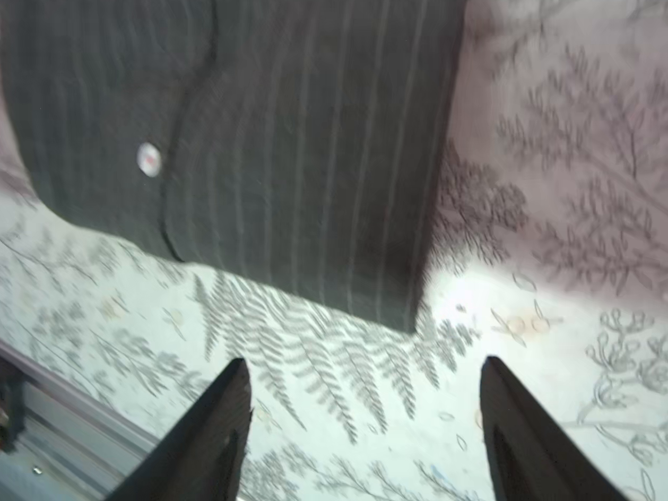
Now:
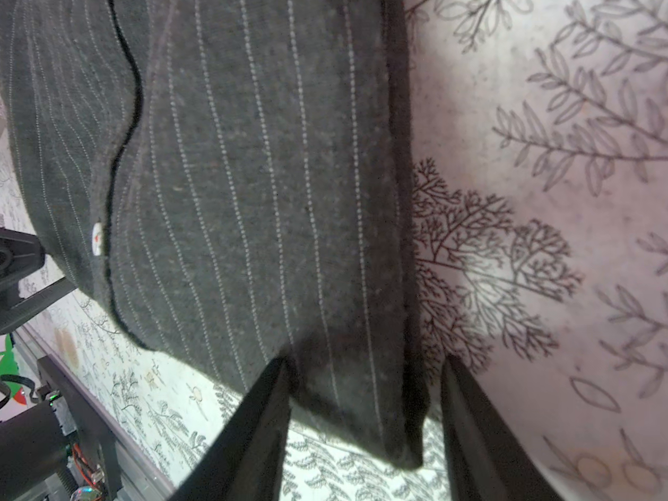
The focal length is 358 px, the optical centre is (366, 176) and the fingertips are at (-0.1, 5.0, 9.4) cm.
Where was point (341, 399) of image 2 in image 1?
[384, 283]
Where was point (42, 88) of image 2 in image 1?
[65, 4]
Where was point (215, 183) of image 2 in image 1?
[323, 131]
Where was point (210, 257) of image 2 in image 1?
[295, 182]
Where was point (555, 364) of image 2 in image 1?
[506, 266]
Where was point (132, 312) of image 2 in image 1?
[189, 224]
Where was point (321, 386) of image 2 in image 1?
[370, 276]
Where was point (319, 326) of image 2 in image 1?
[380, 235]
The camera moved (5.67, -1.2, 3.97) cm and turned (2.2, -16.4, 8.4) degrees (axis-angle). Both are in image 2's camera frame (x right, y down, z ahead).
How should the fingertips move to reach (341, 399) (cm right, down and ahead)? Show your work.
Same point in image 1: (384, 283)
Lens distortion: small
Without the rotation = (384, 283) rotated by (-2.2, 16.4, -8.4) degrees = (510, 294)
Parallax in x = 510 - 341 = 169 px
Pixels from centre = 510 - 366 = 144 px
Depth = (focal length × move right - pixels from centre × move ahead) / parallax = (358 × 5.67 - 144 × 3.97) / 169 = (2029.86 - 571.68) / 169 = 1458.18 / 169 = 8.6 cm
Right of the camera ≈ -0.6 cm
Down from the camera ≈ 5.1 cm
From the fingertips = (right, down, depth) - fingertips = (-0.6, 5.1, 8.6) - (-0.1, 5.0, 9.4) = (-0.5, 0.1, -0.8) cm
Is that point where the fingertips would close? yes
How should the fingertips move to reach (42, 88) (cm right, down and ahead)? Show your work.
Same point in image 1: (65, 4)
Lens distortion: small
Without the rotation = (65, 4) rotated by (-2.2, 16.4, -8.4) degrees = (196, 79)
Parallax in x = 196 - 42 = 154 px
Pixels from centre = 196 - 366 = -170 px
Depth = (focal length × move right - pixels from centre × move ahead) / parallax = (358 × 5.67 - (-170) × 3.97) / 154 = (2029.86 - (-674.9)) / 154 = 2704.76 / 154 = 17.6 cm
Right of the camera ≈ -16.0 cm
Down from the camera ≈ -4.0 cm
From the fingertips = (right, down, depth) - fingertips = (-16.0, -4.0, 17.6) - (-0.1, 5.0, 9.4) = (-15.9, -9.0, 8.2) cm
Is that point where the fingertips would close? no
